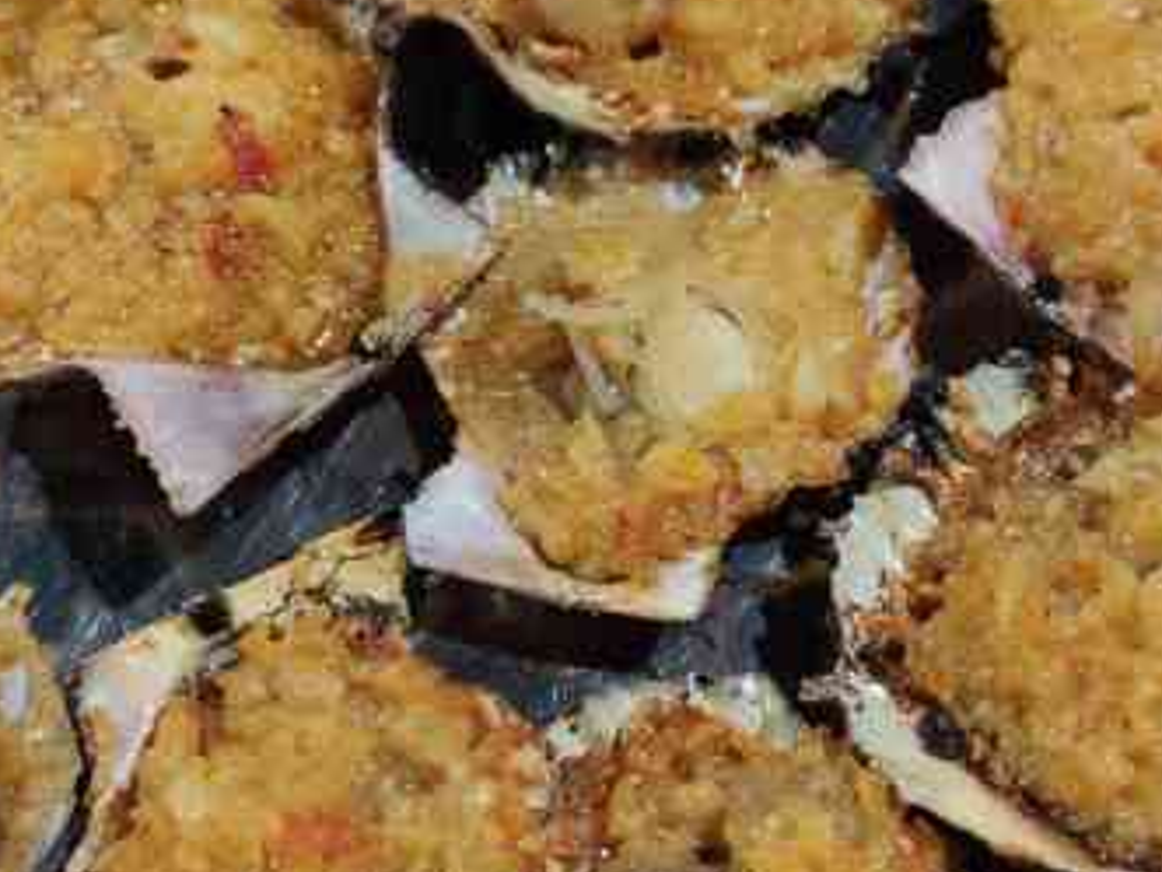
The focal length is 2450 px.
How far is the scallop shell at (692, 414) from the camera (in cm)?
33.7
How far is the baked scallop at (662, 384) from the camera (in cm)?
33.7
